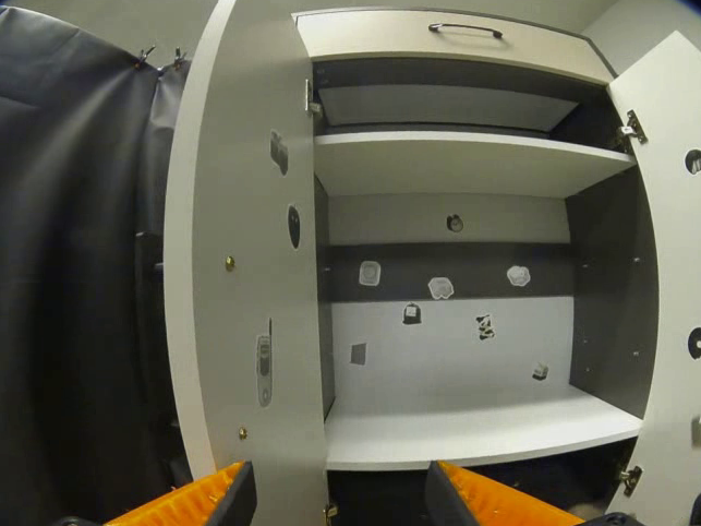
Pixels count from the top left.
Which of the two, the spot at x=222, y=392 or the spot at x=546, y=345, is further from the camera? spot at x=546, y=345
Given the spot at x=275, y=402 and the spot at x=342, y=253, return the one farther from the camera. spot at x=342, y=253
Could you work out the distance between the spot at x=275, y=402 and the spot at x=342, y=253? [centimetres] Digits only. 47.9
